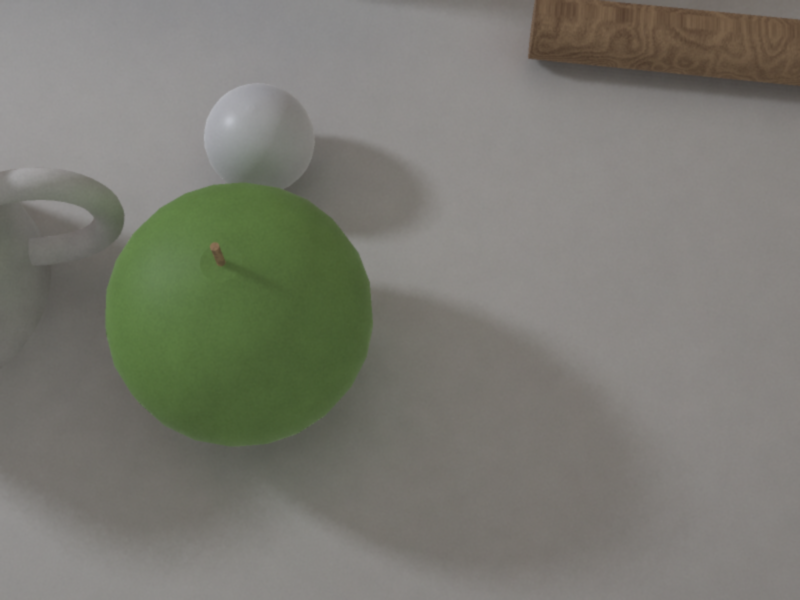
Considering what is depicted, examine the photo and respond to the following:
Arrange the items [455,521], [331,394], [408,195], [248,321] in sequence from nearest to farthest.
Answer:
[248,321]
[331,394]
[455,521]
[408,195]

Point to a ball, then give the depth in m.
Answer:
(259, 136), 0.342 m

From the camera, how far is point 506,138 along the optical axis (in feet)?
1.26

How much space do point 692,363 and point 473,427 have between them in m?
0.08

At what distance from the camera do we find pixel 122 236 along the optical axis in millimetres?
369

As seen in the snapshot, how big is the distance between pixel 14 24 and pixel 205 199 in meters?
0.17

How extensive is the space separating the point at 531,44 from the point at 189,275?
175 millimetres

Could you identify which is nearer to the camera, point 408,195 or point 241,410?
point 241,410

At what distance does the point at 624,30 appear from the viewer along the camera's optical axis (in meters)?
0.38

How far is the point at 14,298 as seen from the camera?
1.095ft

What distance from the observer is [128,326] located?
0.28m

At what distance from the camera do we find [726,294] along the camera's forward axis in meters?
0.36

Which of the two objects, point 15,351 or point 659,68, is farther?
point 659,68

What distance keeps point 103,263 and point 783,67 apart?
0.867 feet

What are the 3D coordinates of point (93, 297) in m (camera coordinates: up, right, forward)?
(0.001, -0.111, 0.359)

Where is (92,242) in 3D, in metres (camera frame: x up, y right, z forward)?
(0.020, -0.104, 0.337)

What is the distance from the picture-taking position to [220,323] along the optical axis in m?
0.28

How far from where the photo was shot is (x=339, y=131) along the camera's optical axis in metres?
0.39
